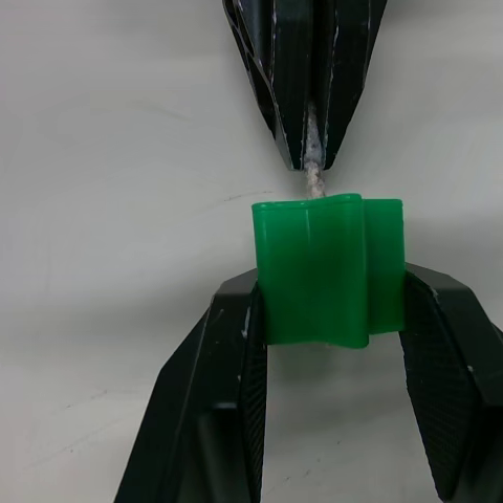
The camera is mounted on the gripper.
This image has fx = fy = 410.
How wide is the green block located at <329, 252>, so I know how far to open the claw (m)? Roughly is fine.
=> 0.03 m
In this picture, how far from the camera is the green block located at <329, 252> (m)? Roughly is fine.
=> 0.08 m
